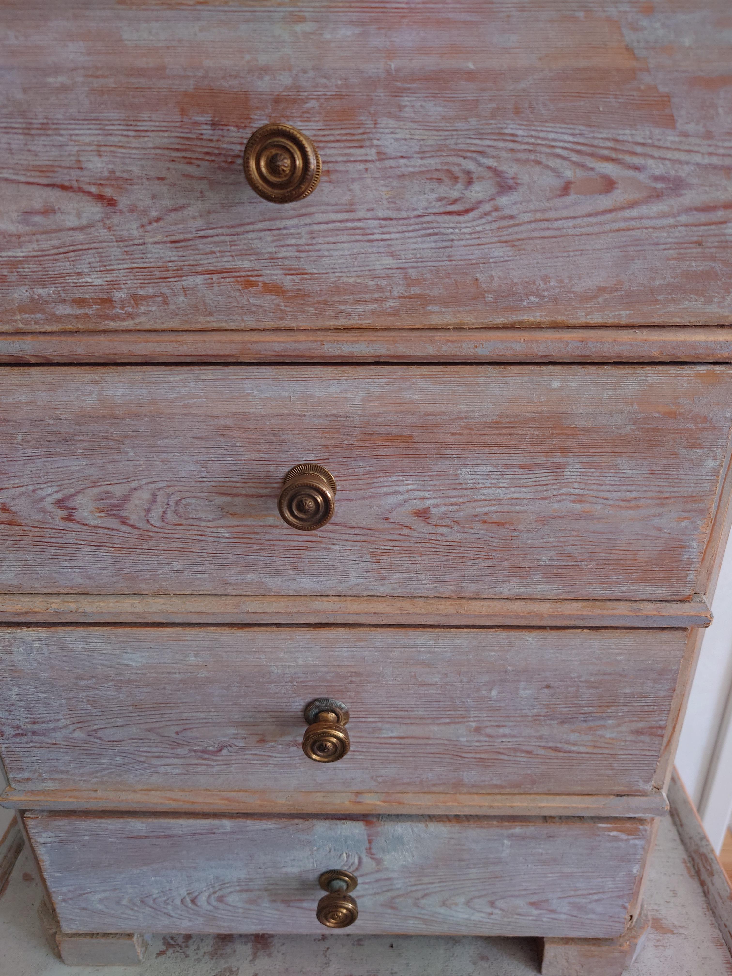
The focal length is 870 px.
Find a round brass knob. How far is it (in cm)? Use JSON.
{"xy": [281, 163], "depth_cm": 25.4}
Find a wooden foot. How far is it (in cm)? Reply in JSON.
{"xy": [91, 945], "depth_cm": 38.9}
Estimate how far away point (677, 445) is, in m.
0.30
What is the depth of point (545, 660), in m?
0.33
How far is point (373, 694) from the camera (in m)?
0.34
